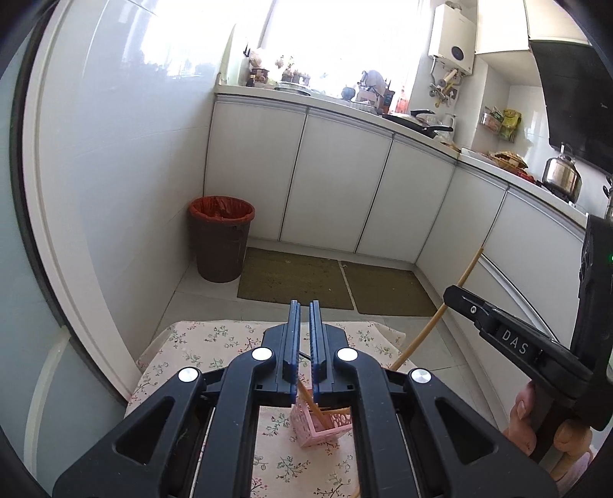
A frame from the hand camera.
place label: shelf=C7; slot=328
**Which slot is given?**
The slot is 328.

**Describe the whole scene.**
This is a kitchen with white cabinets, a cluttered counter below a bright window, and dark mats on the floor. A dark bin stands in the corner, and a small pink basket with wooden sticks sits on a flower-patterned cloth. A black gripper fills the foreground, with a hand at the right edge.

**So how far away from us is the point at column 319, row 425 in this picture? A rough figure will do. Don't use digits.**
Twenty-nine centimetres.

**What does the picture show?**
A black gripper reaches over a flower-patterned cloth with a pink basket on it, in a kitchen with white cabinets.

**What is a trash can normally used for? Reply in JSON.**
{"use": "holding rubbish until it is thrown out"}

